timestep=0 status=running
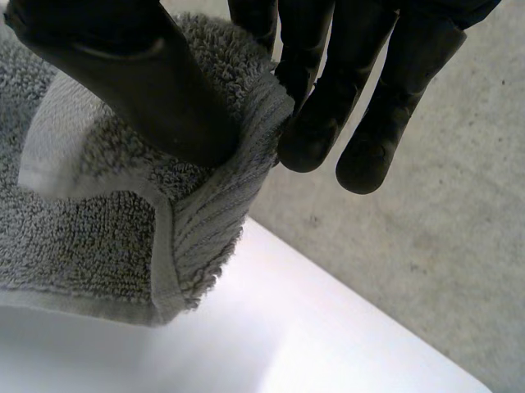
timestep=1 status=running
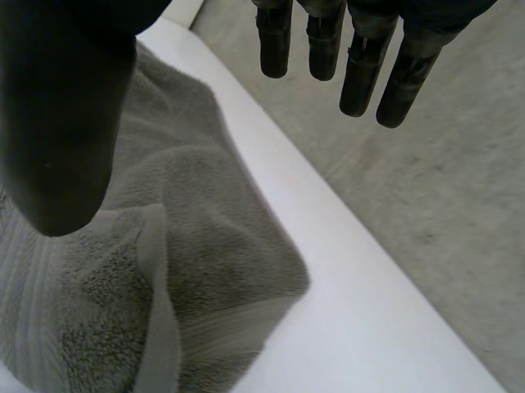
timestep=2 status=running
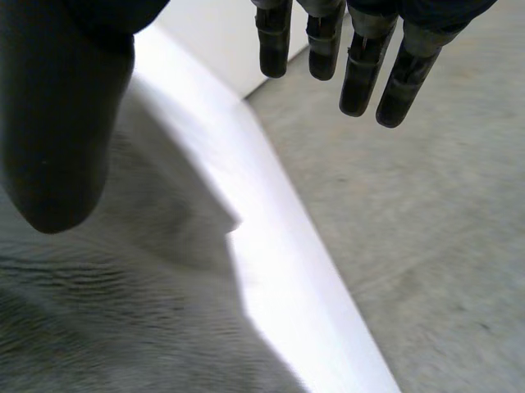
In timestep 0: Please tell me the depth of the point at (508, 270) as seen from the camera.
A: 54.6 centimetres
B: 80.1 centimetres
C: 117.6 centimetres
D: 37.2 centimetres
A
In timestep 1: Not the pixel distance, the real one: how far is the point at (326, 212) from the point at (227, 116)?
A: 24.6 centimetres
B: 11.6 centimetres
A
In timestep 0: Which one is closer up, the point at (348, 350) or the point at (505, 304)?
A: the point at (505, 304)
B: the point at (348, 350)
B
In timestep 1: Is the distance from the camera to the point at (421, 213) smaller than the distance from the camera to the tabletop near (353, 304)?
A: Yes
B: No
B
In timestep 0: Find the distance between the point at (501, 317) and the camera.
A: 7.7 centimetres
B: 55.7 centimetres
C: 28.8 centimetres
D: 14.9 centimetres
B
